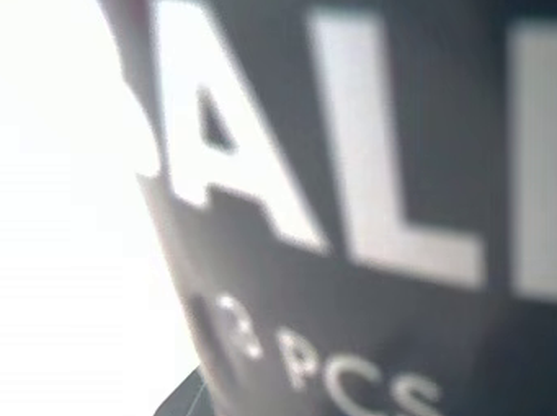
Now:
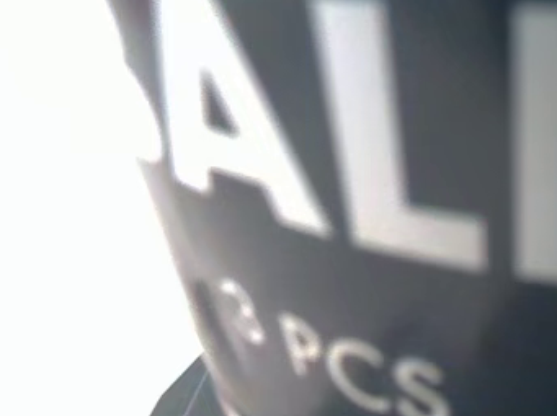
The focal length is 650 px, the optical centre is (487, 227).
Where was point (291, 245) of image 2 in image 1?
[289, 261]
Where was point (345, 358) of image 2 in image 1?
[343, 373]
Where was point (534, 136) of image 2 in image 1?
[534, 144]
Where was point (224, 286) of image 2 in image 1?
[222, 301]
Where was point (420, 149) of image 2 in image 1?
[418, 157]
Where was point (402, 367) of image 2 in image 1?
[400, 384]
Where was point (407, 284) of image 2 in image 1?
[405, 294]
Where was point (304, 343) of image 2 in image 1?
[302, 358]
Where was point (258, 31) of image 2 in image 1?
[253, 39]
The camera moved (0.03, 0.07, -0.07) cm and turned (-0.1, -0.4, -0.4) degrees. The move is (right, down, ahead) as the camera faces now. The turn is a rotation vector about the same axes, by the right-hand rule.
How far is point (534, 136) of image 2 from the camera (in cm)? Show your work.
In image 1: (534, 144)
Lens distortion: small
Corrected for the turn = (534, 144) rotated by (0.1, 0.4, 0.4) degrees = (539, 143)
Disparity in y = 143 - 136 = 7 px, too small to triangulate
Depth by eye ≈ 5.3 cm
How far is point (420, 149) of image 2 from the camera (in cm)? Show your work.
In image 1: (418, 157)
Lens distortion: small
Corrected for the turn = (418, 157) rotated by (0.1, 0.4, 0.4) degrees = (423, 155)
Disparity in y = 155 - 149 = 6 px, too small to triangulate
Depth by eye ≈ 5.6 cm
